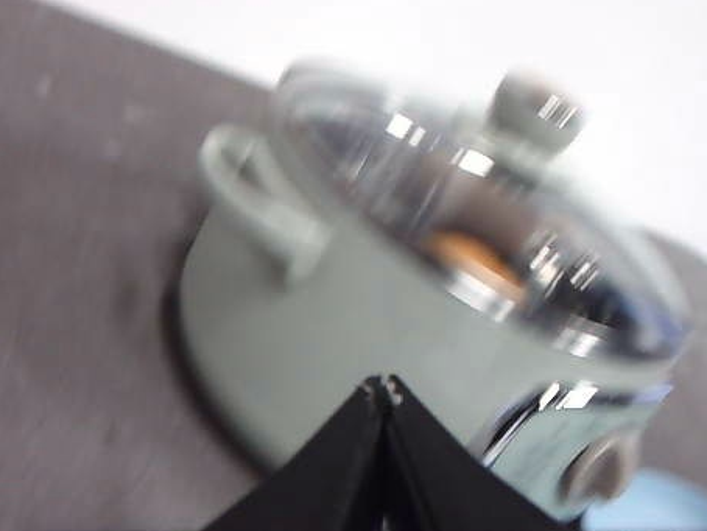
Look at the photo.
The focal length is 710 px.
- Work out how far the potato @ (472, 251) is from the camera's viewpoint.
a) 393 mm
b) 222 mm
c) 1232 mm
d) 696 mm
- a) 393 mm
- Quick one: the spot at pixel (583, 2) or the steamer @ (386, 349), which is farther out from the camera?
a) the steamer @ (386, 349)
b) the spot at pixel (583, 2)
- b) the spot at pixel (583, 2)
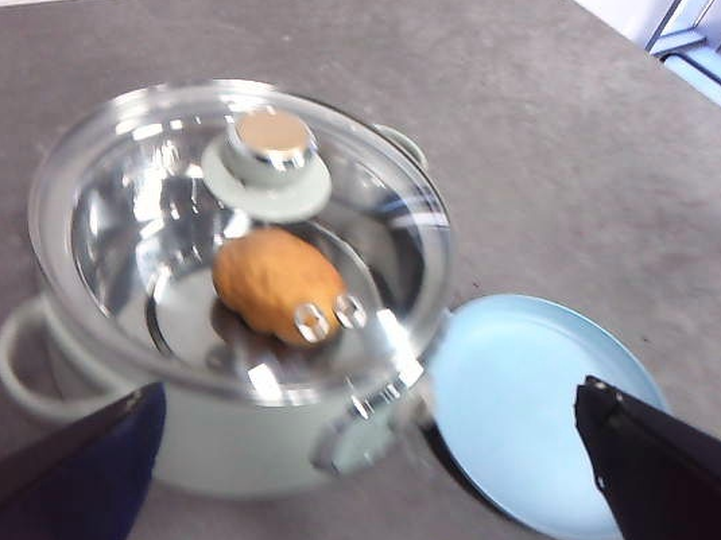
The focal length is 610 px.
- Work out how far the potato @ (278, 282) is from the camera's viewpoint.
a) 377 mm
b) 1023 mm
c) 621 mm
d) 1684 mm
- a) 377 mm
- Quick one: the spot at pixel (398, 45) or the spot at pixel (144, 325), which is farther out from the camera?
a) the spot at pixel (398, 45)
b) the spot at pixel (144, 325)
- a) the spot at pixel (398, 45)
